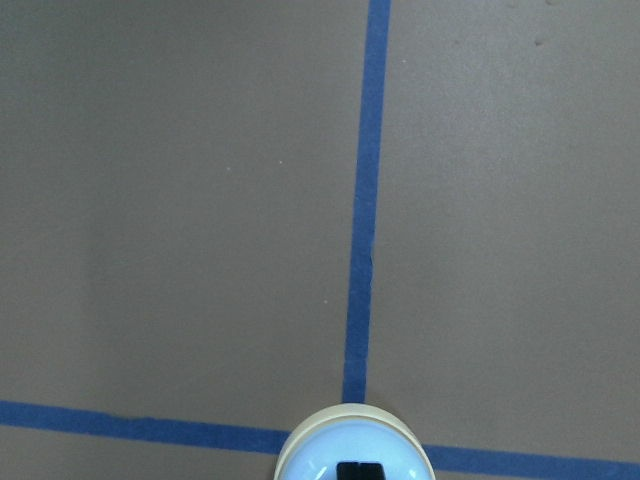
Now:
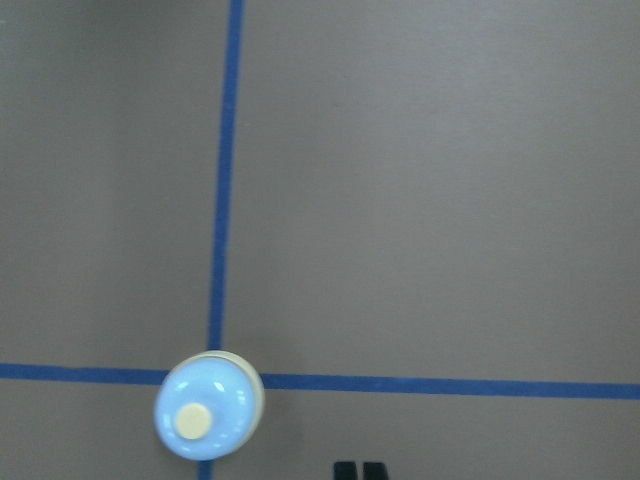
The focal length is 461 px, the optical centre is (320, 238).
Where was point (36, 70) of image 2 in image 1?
out of view
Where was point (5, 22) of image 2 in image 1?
out of view
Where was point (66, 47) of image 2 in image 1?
out of view
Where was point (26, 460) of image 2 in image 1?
out of view
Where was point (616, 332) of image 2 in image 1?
out of view
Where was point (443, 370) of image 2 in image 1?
out of view
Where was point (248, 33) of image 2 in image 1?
out of view
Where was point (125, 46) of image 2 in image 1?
out of view
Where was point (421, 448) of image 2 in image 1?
out of view
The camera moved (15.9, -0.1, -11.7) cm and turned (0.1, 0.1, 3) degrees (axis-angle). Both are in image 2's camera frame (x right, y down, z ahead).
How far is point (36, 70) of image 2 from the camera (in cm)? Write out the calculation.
Match in image 1: out of view, so can't triangulate
Depth by eye ≈ 34.2 cm
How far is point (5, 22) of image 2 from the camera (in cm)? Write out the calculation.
Match in image 1: out of view, so can't triangulate
Depth by eye ≈ 34.7 cm
